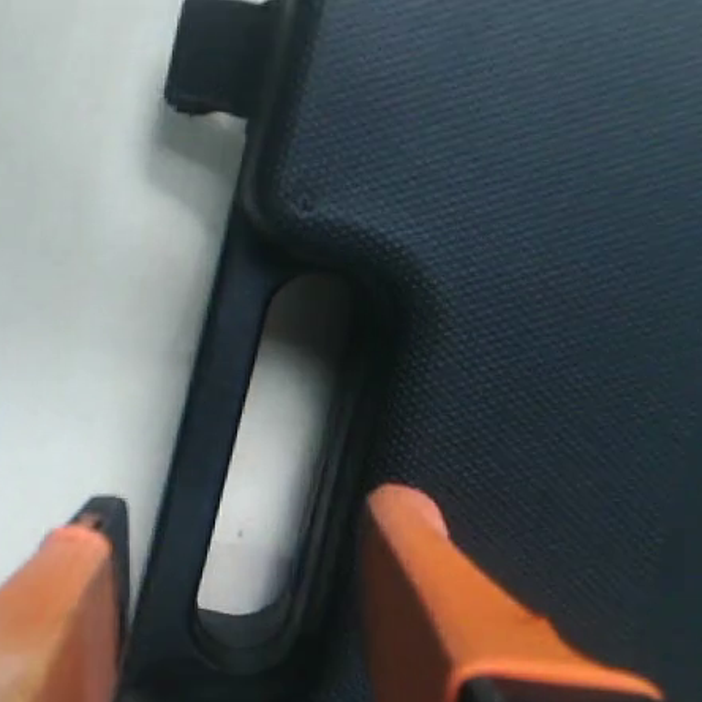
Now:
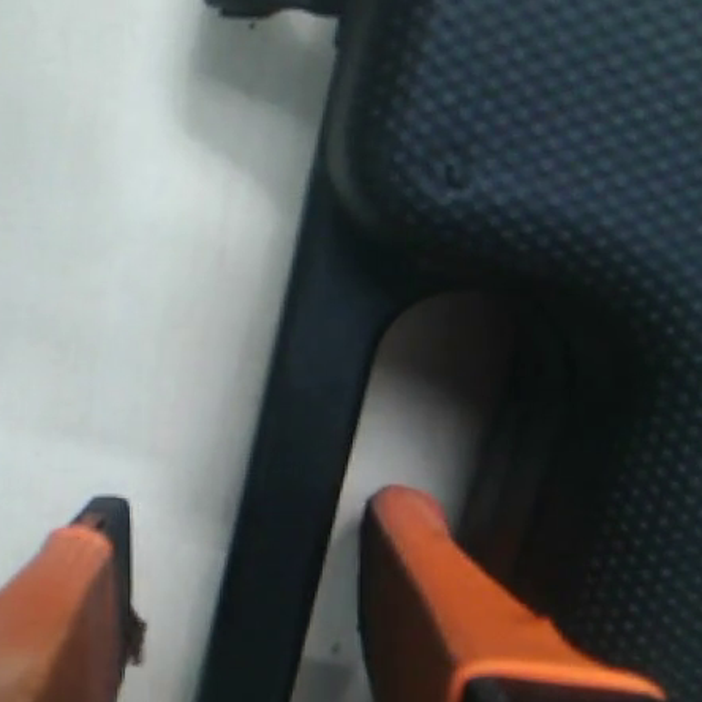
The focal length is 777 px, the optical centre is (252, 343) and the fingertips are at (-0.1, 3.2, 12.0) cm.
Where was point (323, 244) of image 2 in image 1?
[237, 246]
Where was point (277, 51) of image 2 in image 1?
[208, 134]
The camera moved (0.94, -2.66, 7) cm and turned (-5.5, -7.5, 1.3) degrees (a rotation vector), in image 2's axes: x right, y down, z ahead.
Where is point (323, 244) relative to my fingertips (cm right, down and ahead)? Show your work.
In image 1: (237, 246)
Lens distortion: small
Without the rotation = (237, 246) rotated by (5.5, 7.5, -1.3) degrees = (337, 167)
Disparity in y = 167 - 244 = -77 px
Pixels from centre = 167 - 343 = -176 px
Depth = (focal length * move down - pixels from centre * move ahead) / disparity = (777 * (-2.66) - (-176) * 7) / (-77) = (-2066.82 - (-1232)) / (-77) = -834.82 / (-77) = 10.8 cm
Right of the camera = (x - centre x) * depth / focal length = (323 - 252) * 10.8 / 777 = 1.0 cm
Down from the camera = (y - centre y) * depth / focal length = (244 - 343) * 10.8 / 777 = -1.4 cm
From the fingertips = (right, down, depth) - fingertips = (1.0, -1.4, 10.8) - (-0.1, 3.2, 12.0) = (1.1, -4.6, -1.2) cm
Between the fingers? no
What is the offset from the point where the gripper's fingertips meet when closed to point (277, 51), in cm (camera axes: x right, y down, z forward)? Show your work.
In image 1: (208, 134)
Lens distortion: small
Without the rotation = (208, 134) rotated by (5.5, 7.5, -1.3) degrees = (304, 51)
Disparity in x = 304 - 277 = 27 px
Pixels from centre = 304 - 252 = 52 px
Depth = (focal length * move right - pixels from centre * move ahead) / disparity = (777 * 0.94 - 52 * 7) / 27 = (730.38 - 364) / 27 = 366.38 / 27 = 13.6 cm
Right of the camera = (x - centre x) * depth / focal length = (277 - 252) * 13.6 / 777 = 0.4 cm
Down from the camera = (y - centre y) * depth / focal length = (51 - 343) * 13.6 / 777 = -5.1 cm
From the fingertips = (right, down, depth) - fingertips = (0.4, -5.1, 13.6) - (-0.1, 3.2, 12.0) = (0.5, -8.3, 1.6) cm
Between the fingers? no
